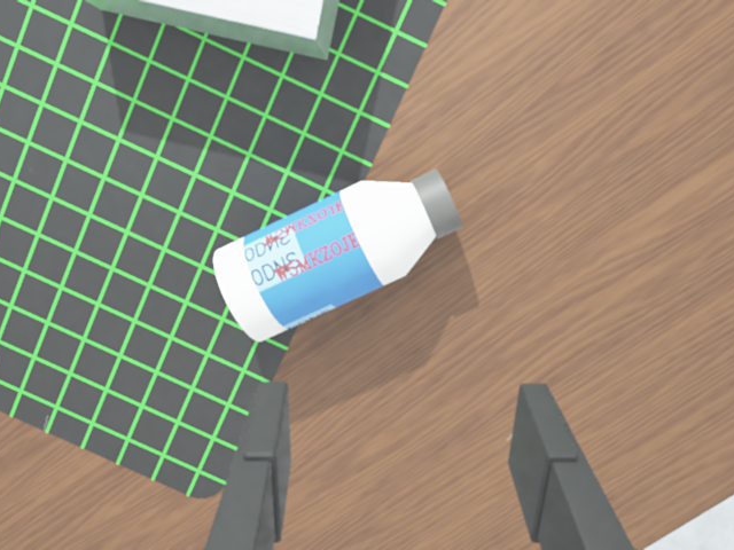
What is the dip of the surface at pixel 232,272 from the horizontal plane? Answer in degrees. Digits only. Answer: 31
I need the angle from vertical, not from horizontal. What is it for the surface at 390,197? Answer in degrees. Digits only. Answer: 43
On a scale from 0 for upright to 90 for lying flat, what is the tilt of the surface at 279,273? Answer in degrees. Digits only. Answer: 82
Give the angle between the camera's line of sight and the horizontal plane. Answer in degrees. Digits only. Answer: 81
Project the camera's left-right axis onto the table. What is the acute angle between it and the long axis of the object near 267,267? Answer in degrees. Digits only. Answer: 25
